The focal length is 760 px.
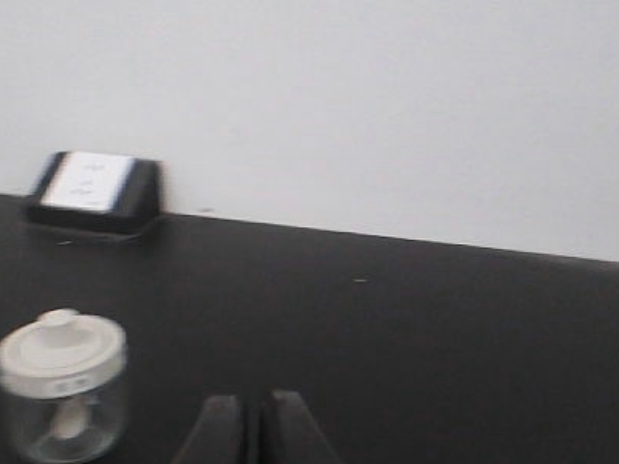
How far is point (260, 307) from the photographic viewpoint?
0.721 m

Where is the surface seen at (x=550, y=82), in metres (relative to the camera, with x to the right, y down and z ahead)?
(0.239, -0.149, 0.792)

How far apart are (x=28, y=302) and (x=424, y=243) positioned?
435 millimetres

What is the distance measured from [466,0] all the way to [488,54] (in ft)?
0.190

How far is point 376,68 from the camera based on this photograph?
0.827 metres

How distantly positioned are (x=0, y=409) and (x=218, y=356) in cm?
17.8

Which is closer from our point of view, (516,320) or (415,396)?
(415,396)

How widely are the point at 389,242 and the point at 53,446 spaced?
48.1cm

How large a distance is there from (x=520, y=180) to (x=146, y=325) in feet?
1.396

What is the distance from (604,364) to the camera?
0.647 meters

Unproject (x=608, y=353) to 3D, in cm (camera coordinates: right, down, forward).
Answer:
(25.2, 10.3, 66.5)

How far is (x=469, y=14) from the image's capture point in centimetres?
78.5

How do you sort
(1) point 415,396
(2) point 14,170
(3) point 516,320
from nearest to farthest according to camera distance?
(1) point 415,396
(3) point 516,320
(2) point 14,170

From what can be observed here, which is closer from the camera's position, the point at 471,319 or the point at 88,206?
the point at 471,319

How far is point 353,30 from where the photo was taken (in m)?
0.818

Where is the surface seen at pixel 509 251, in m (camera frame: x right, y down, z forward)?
(0.219, 0.022, 0.857)

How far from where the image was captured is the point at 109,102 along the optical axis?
3.026 feet

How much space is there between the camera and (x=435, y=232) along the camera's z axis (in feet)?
2.877

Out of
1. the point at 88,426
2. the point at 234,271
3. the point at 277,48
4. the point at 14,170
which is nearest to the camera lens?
the point at 88,426

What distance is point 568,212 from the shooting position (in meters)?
0.835

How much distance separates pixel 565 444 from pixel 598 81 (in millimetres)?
392

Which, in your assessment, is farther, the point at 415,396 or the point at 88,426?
the point at 415,396

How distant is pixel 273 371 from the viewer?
61.9 centimetres
